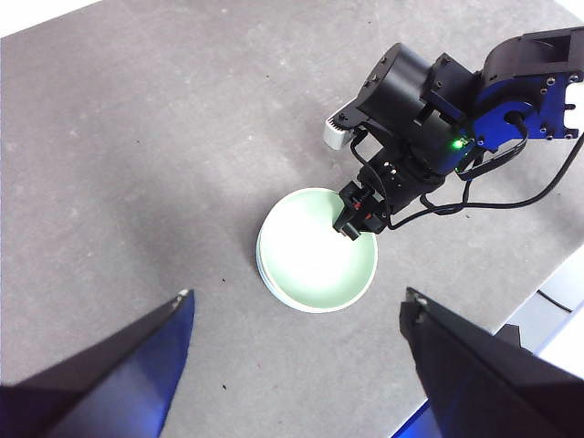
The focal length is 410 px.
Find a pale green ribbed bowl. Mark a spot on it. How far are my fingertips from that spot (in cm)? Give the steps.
Where the fingertips would meet: at (301, 319), depth ≈ 12.3 cm
Pale green ribbed bowl: at (315, 269), depth ≈ 49.0 cm
Ahead = object depth − fingertip depth = 49.0 − 12.3 = 36.7 cm
Right of the fingertips ≈ 1.9 cm
Down from the fingertips ≈ 3.0 cm
Straight-line distance = √(ahead² + right² + down²) = √(36.7² + 1.9² + 3.0²) = 36.9 cm
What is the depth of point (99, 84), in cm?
63.3
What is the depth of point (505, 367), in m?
0.083
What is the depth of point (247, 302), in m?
0.505
